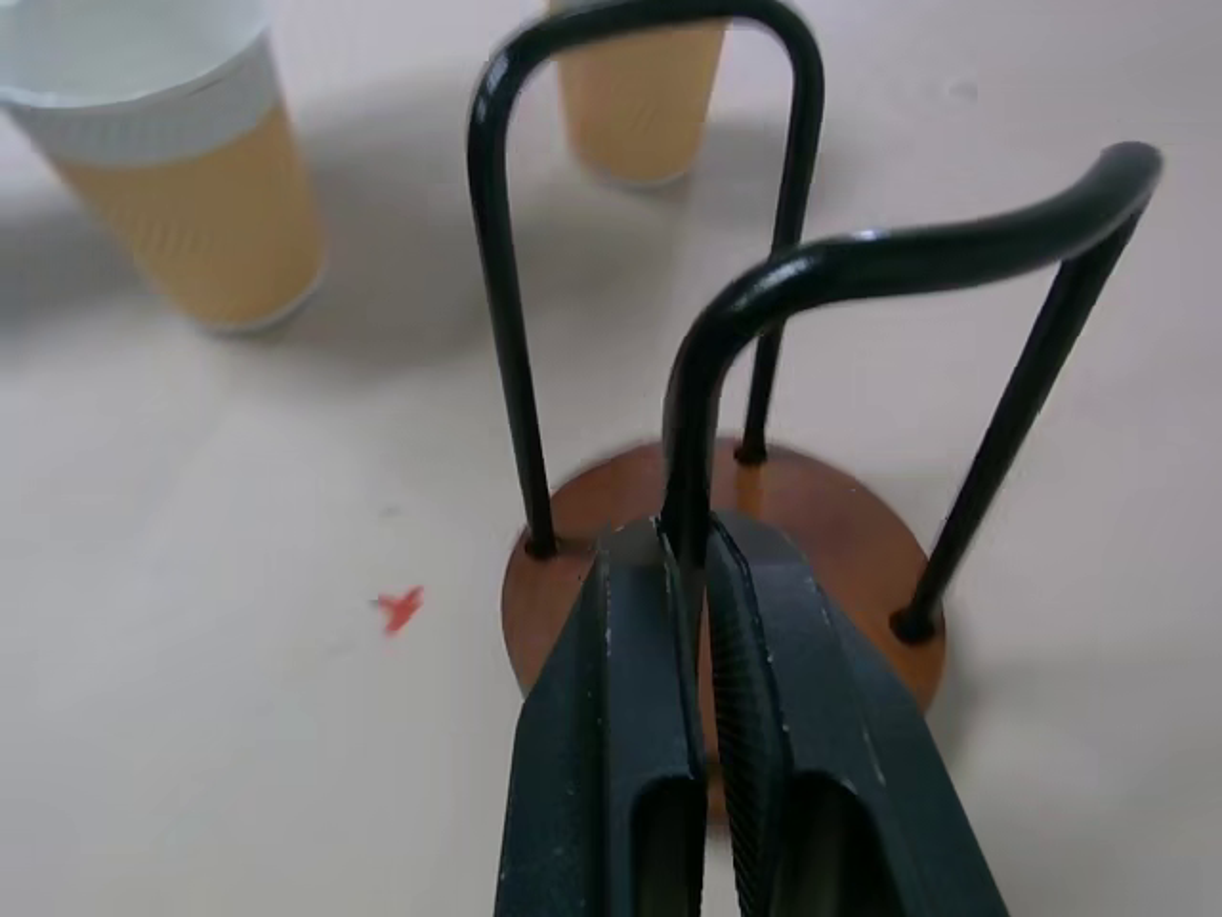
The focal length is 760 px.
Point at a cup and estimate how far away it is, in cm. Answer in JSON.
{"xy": [149, 104], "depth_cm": 18.4}
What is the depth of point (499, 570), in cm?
20.2
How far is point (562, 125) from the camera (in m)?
0.329
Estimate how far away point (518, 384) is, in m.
0.137
